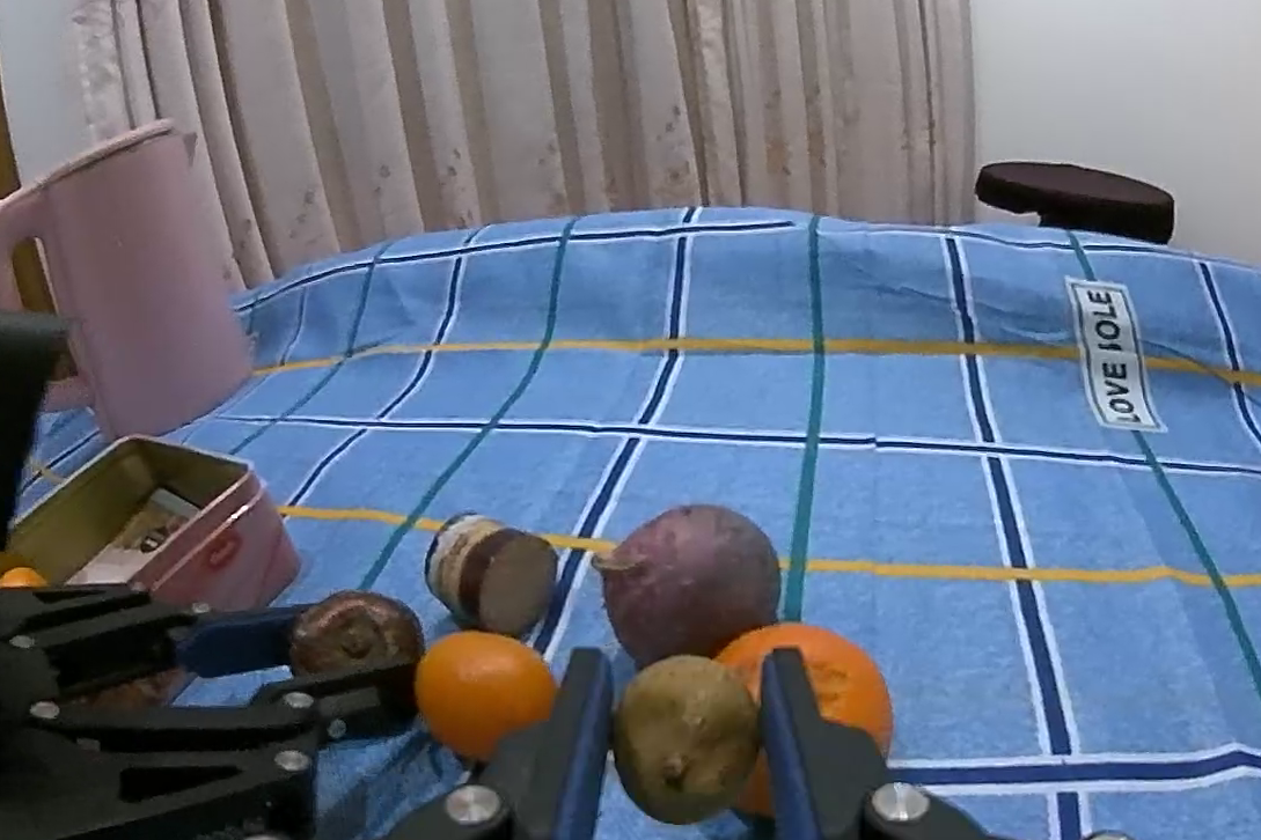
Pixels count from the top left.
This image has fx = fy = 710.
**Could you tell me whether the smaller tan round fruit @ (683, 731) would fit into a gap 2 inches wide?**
Yes.

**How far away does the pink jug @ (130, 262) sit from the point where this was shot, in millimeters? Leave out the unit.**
354

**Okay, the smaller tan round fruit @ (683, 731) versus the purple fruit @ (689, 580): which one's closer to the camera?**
smaller tan round fruit

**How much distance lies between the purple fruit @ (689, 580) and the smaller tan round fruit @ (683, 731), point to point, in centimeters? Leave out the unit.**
7.0

